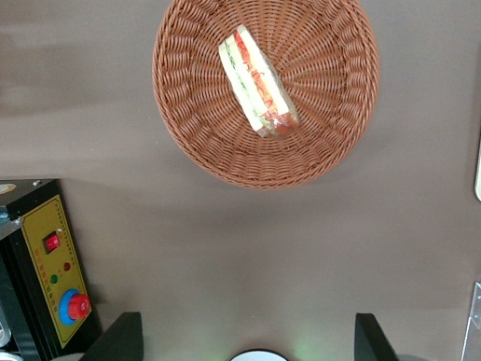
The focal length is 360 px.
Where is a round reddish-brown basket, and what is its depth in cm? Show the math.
Pixel: (192, 152)
Opposite edges: (153, 81), (378, 81)
Size in the image = 378 − 153 = 225 px
Physical size ≈ 29.0 cm
Distance = focal length × physical size / size in the image = 360 × 29.0 / 225 = 46.4 cm
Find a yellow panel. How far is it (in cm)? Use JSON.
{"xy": [48, 264], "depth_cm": 54.3}
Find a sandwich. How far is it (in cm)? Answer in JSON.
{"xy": [257, 82], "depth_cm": 42.4}
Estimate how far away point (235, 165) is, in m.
0.526
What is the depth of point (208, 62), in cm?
49.5
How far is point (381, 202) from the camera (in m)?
0.581
